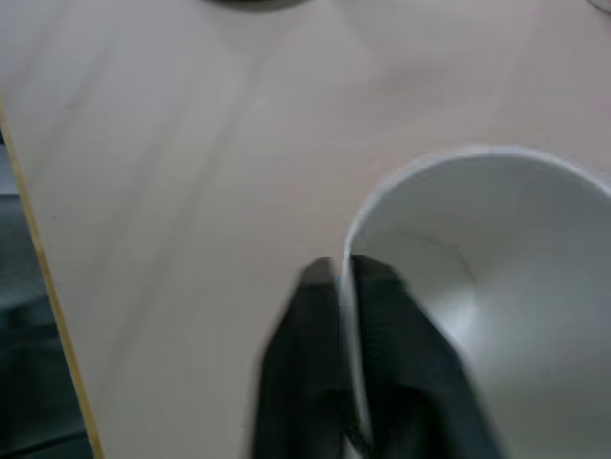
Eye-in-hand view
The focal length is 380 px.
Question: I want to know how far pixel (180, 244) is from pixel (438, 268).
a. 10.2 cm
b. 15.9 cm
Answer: a

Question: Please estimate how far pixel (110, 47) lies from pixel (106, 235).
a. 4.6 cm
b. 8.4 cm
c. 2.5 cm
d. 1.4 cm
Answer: b

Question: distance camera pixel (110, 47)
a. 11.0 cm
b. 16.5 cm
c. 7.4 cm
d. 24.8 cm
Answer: b

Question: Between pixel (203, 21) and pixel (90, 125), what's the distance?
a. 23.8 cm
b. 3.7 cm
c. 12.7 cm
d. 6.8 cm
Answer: d

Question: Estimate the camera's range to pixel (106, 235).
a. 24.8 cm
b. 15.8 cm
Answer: b

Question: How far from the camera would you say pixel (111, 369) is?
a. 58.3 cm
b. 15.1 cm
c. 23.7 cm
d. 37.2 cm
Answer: b

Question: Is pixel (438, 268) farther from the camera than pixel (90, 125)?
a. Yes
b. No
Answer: b

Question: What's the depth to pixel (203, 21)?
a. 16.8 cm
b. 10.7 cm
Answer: a

